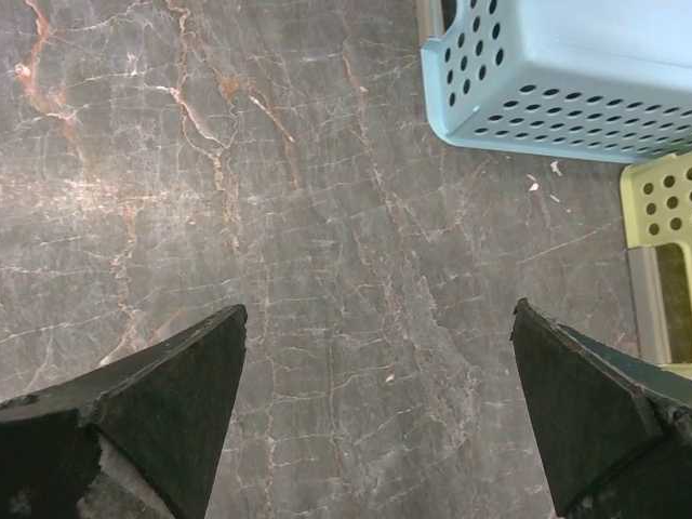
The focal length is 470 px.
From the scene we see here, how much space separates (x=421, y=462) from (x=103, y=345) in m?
0.168

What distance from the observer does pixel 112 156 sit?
236 millimetres

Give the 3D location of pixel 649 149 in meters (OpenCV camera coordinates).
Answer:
(0.213, -0.077, 0.310)

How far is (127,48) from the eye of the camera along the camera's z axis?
247 millimetres

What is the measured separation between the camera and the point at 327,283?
0.253 metres

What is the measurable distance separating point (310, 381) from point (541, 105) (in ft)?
0.640

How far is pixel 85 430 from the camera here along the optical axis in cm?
7.2

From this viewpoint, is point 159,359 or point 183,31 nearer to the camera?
point 159,359

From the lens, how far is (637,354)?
0.986 ft

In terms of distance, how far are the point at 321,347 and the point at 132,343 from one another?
89mm

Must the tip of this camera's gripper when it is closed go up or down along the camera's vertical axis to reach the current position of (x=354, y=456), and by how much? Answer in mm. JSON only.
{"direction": "down", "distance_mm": 84}

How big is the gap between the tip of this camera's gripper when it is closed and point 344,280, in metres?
0.107

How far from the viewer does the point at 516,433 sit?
266 millimetres

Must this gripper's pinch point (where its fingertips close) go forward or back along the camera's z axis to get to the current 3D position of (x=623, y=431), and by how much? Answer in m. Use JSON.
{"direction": "back", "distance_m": 0.072}

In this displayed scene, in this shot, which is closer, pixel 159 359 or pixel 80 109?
pixel 159 359

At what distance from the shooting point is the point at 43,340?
21.4 centimetres

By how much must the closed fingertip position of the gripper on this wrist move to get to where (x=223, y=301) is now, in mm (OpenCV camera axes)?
(-71, 3, 88)

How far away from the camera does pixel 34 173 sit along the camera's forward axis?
8.89 inches

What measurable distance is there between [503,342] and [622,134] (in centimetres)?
15.5

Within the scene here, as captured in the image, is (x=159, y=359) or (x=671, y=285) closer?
(x=159, y=359)

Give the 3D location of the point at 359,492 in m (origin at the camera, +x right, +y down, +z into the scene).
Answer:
(0.007, 0.119, 0.237)

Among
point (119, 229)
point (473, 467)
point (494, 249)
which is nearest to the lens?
point (119, 229)

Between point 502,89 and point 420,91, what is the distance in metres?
0.063

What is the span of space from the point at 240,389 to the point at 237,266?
61 mm

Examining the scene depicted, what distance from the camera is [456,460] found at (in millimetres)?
254

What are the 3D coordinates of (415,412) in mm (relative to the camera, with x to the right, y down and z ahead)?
(38, 84, 253)

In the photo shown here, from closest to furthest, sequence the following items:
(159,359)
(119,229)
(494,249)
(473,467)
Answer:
(159,359), (119,229), (473,467), (494,249)
